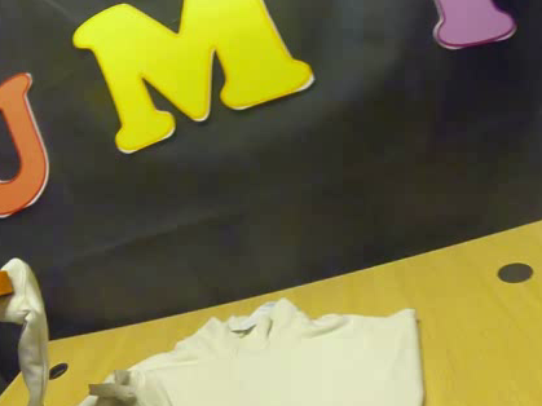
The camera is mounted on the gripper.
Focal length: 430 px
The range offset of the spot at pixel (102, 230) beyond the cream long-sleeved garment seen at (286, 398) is 32.7 cm.
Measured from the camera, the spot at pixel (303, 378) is 45.5 cm away.
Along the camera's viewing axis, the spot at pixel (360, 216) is 68.8 cm out.
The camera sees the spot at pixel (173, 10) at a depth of 61.4 cm.
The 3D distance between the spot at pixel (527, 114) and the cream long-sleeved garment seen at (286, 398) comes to 63.0 cm.
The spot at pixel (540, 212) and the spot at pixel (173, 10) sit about 74.6 cm from each other.
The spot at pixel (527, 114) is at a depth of 59.9 cm.
